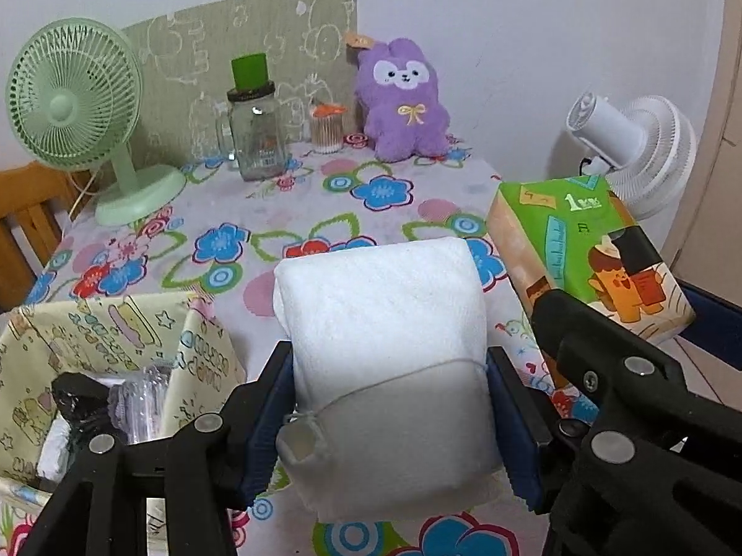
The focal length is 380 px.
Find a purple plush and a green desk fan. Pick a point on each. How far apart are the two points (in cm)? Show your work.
Purple plush: at (402, 101), depth ≈ 54.8 cm
Green desk fan: at (80, 111), depth ≈ 33.1 cm
Gap in the image plane ≈ 40.4 cm
Depth gap = 54.8 - 33.1 = 21.7 cm
Straight-line distance = √(gap in the image plane² + depth gap²) = √(40.4² + 21.7²) = 45.9 cm
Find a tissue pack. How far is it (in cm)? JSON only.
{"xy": [582, 253], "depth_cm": 10.8}
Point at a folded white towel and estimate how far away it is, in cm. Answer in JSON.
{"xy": [390, 364], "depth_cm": 9.4}
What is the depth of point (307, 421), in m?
0.086
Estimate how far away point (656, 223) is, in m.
1.053
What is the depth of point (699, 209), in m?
0.915
